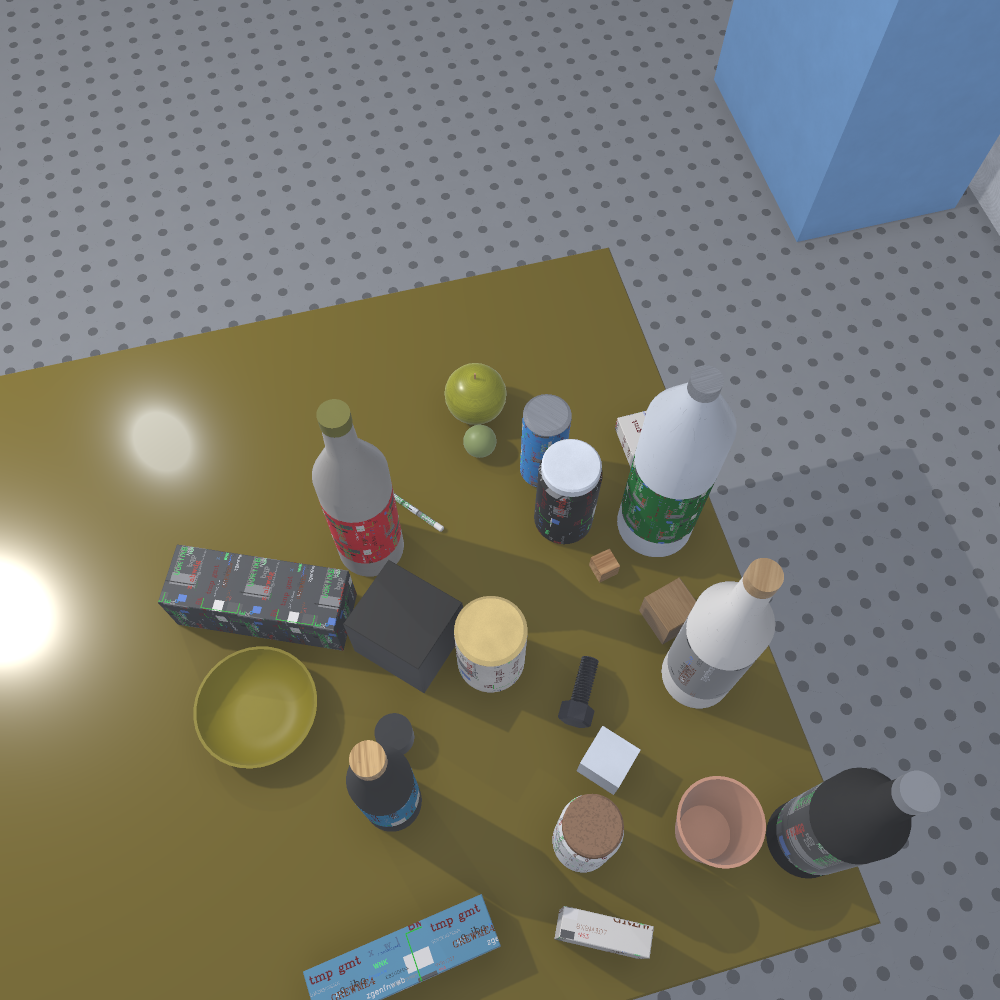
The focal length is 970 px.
Which is more close to camera, the spot at (613, 462) or the jar at (567, 491)?

The nearer one is the jar at (567, 491).

How far apart, point to point, are the spot at (426, 689) and the bottle at (383, 786)?

Estimated: 219 millimeters.

distance camera the box at (604, 933)

890 millimeters from the camera.

For this photo, is the bottle at (383, 786) or the cup at (720, 822) closer to the camera?

The bottle is nearer the lens.

The box at (604, 933) to the jar at (567, 491), how far?

Around 424 millimeters, point to point.

Looking at this photo, what's the depth of the spot at (426, 689)?

The camera is 1058 millimeters from the spot at (426, 689).

Give the depth of the spot at (900, 611) relative to the camera.

I'd estimate 1759 millimeters.

Which object, the spot at (917, 819) or the spot at (961, 273), has more distance to the camera?

The more distant is the spot at (961, 273).

